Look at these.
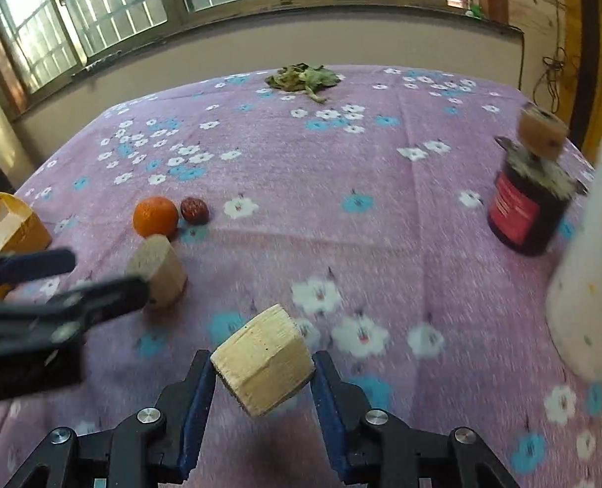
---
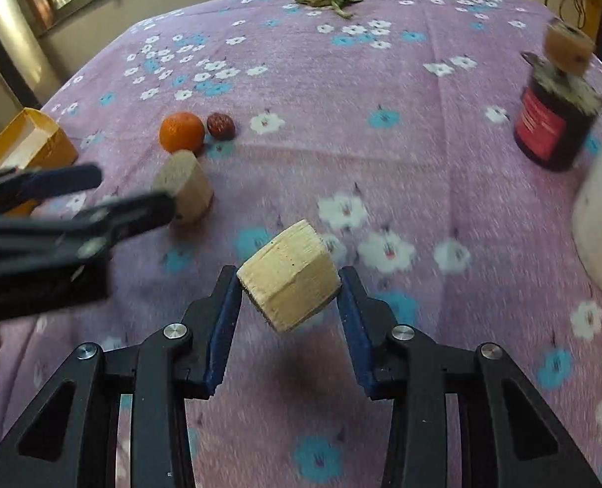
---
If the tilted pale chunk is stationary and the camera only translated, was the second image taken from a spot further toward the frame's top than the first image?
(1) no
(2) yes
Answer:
1
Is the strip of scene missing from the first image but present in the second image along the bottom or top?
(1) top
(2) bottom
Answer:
2
